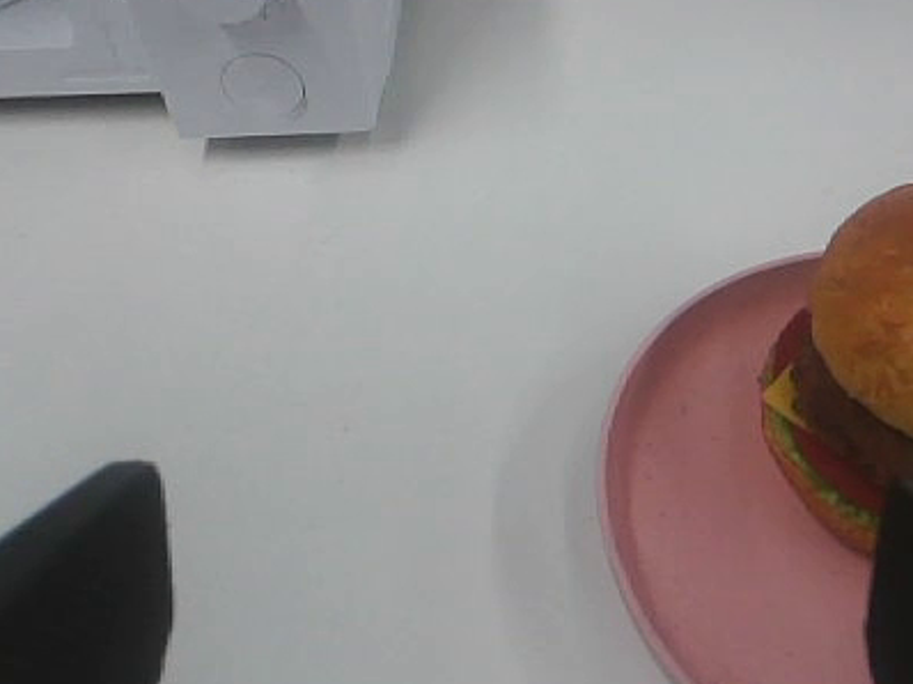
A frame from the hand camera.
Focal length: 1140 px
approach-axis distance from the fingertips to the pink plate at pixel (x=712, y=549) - 20.8 centimetres.
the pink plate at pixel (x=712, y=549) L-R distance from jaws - Right: 6.3 centimetres.
